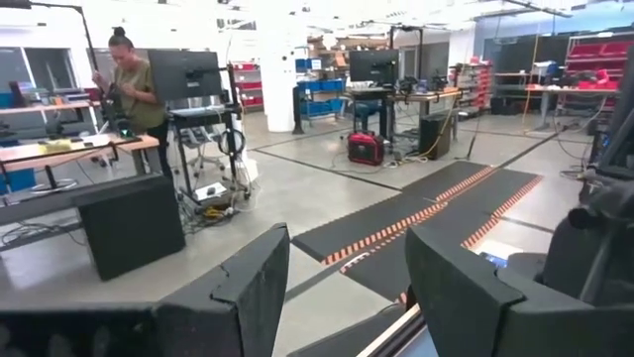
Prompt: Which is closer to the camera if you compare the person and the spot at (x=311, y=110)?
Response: The person, it seems.

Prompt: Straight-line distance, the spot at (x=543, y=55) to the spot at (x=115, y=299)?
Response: Around 6.03 metres, point to point.

